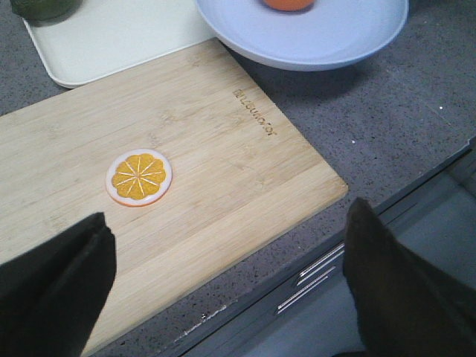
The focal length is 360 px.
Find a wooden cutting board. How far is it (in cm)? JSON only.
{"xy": [250, 178], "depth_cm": 33.2}
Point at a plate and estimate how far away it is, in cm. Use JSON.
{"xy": [332, 33], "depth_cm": 42.1}
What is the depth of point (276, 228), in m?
0.308
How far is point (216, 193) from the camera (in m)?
0.323
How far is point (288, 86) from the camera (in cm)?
41.2
